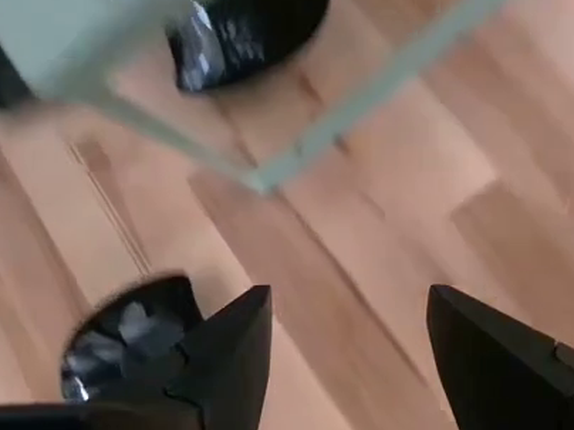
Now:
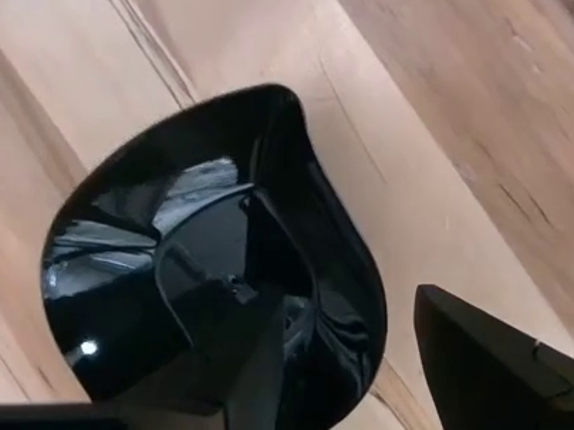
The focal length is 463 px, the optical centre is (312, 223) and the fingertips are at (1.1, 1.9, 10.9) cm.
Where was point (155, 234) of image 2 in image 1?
[123, 337]
